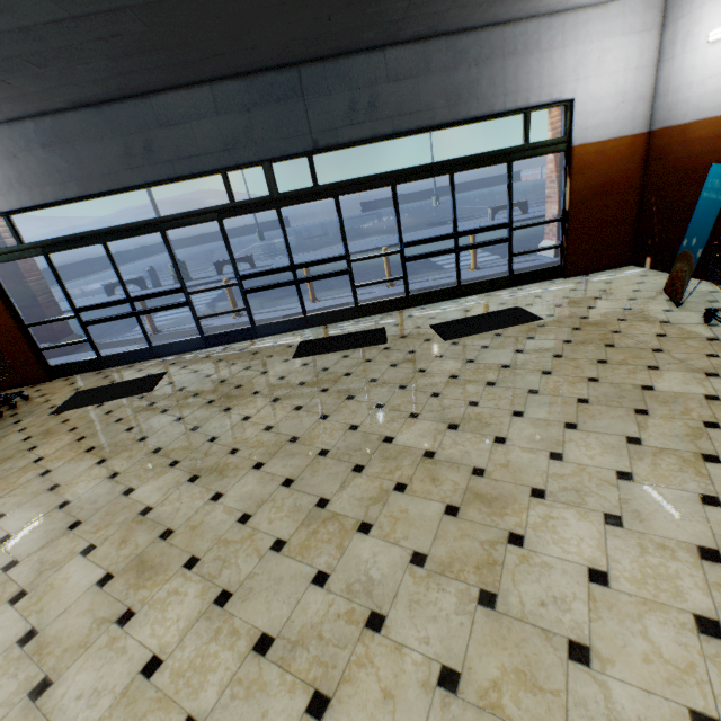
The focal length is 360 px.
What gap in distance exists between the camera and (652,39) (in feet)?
18.0

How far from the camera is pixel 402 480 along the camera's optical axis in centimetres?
290

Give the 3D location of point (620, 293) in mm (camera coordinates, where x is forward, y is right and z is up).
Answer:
(5715, 4116, 1063)

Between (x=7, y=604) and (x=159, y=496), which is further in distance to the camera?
(x=159, y=496)

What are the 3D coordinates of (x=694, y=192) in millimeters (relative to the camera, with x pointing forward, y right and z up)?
(5441, 5042, 2542)

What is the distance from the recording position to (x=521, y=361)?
4320mm

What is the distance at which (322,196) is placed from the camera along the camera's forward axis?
6078mm

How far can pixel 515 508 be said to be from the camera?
8.12 ft

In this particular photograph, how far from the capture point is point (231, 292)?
858 cm

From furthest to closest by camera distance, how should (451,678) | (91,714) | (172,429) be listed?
1. (172,429)
2. (91,714)
3. (451,678)

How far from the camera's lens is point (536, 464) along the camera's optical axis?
9.18 ft

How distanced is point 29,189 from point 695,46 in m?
9.99

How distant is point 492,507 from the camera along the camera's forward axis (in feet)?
8.25

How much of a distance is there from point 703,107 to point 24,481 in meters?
9.84

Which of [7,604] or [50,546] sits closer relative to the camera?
[7,604]

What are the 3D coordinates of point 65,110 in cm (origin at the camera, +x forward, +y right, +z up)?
(527, -430, 364)

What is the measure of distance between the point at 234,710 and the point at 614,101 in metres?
8.51

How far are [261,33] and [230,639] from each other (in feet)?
19.0

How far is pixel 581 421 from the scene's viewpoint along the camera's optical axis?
315 centimetres

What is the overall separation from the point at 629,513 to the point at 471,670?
1.41 meters

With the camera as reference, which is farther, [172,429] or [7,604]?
[172,429]

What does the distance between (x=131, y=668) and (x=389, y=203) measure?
193 ft

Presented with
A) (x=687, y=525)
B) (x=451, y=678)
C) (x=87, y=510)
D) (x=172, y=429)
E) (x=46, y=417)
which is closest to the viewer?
(x=451, y=678)
